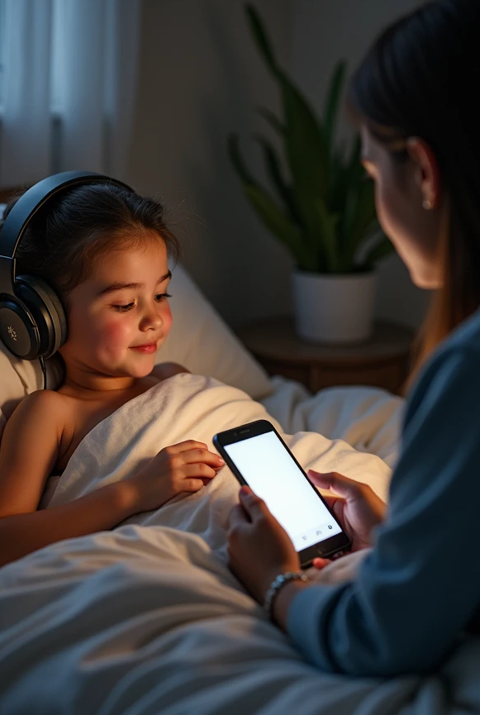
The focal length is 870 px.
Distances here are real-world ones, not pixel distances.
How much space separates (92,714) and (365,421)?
90 cm

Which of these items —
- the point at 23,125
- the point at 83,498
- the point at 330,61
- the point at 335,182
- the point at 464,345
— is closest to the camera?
the point at 464,345

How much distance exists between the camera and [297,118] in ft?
7.52

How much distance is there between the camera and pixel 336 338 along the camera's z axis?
234 cm

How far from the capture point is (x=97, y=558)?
2.98 feet

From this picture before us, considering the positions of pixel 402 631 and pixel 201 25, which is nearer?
pixel 402 631

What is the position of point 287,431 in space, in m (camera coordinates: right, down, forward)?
(0.09, 0.13, 1.58)

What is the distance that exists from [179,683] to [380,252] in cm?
178

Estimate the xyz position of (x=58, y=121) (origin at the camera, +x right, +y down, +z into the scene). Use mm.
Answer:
(-426, -553, 2060)

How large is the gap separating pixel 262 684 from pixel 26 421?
61 centimetres

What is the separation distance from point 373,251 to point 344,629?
172 centimetres

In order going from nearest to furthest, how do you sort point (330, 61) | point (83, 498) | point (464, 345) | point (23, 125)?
point (464, 345), point (83, 498), point (23, 125), point (330, 61)

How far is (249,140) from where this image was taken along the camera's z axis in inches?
109

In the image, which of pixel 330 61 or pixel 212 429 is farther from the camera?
pixel 330 61

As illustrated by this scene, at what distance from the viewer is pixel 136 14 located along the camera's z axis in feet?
6.67

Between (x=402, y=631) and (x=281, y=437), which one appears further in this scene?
(x=281, y=437)

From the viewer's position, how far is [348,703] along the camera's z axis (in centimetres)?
73

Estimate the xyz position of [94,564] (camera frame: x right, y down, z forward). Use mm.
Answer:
(-150, 214, 898)

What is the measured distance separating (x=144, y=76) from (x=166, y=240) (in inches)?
43.4

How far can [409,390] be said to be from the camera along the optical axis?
0.78 m

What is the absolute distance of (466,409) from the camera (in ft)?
2.28

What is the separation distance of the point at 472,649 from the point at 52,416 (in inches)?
27.1

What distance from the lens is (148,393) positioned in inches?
49.9
